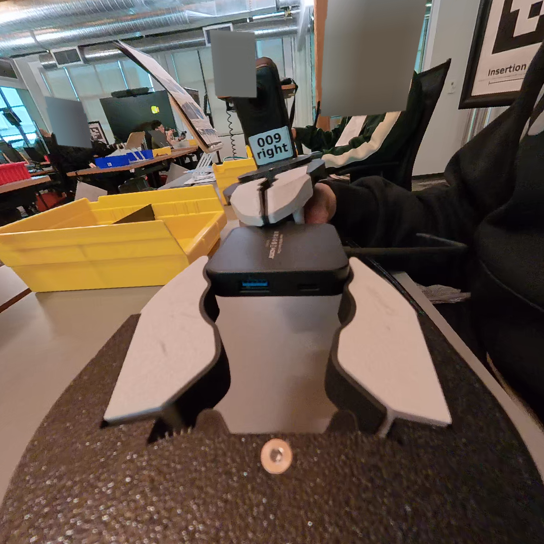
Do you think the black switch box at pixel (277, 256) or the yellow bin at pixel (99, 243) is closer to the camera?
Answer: the black switch box
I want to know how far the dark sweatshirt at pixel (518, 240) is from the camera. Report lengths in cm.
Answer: approx. 22.7 centimetres
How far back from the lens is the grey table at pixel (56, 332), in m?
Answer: approx. 0.323 metres
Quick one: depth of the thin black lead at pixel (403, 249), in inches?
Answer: approx. 13.1 inches
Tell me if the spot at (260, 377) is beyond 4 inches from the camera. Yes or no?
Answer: yes
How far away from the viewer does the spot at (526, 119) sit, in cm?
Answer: approx. 25.4 centimetres
